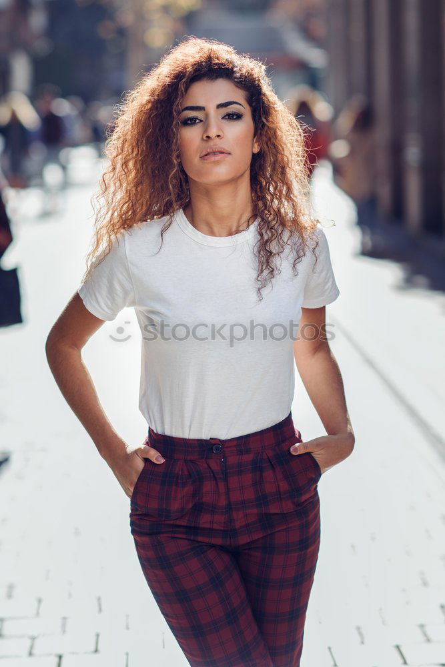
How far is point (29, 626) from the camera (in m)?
7.096
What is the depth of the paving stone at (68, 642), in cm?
683.3
